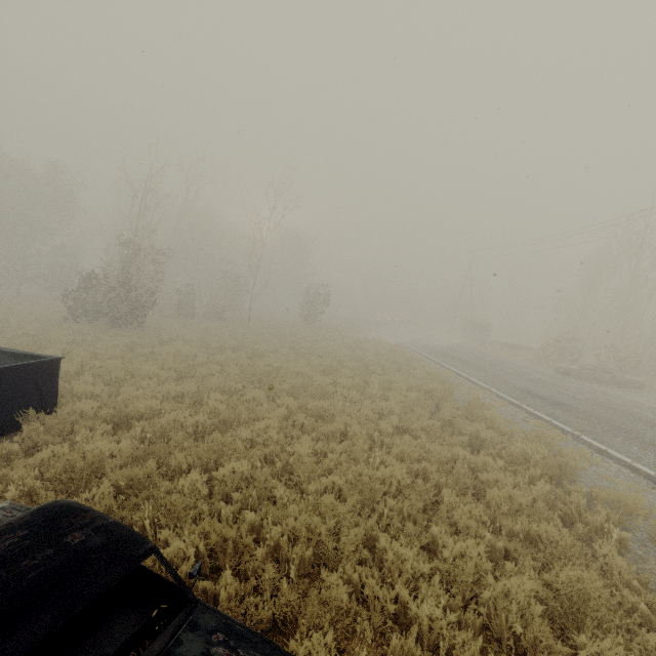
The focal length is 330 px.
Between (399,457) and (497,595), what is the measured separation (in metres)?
3.33

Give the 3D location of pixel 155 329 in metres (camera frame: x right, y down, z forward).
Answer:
(-10.93, 0.10, 20.77)

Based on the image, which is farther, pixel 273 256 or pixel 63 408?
pixel 273 256

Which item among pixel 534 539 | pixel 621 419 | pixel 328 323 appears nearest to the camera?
pixel 534 539

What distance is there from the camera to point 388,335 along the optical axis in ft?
114

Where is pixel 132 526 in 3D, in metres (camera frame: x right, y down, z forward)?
(-2.72, 2.76, 4.57)

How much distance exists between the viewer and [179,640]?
250cm

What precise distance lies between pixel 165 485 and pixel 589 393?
712 inches

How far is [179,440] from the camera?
693 cm

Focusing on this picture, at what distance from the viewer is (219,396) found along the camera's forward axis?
913 centimetres

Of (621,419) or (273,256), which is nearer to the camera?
(621,419)

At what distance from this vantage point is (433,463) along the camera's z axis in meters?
6.87

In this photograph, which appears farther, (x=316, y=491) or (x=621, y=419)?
(x=621, y=419)

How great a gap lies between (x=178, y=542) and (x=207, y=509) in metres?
0.81

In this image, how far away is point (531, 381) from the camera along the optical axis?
54.6ft

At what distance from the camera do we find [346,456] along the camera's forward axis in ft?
22.3

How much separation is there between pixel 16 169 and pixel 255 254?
76.0ft

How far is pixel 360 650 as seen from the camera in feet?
10.6

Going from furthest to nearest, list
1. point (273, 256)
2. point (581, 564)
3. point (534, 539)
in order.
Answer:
point (273, 256) → point (534, 539) → point (581, 564)

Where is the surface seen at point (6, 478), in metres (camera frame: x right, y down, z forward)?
(-5.04, 2.36, 5.15)

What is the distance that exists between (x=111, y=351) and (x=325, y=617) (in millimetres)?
12912

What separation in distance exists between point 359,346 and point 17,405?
57.1 feet

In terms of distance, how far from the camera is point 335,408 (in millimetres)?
10070
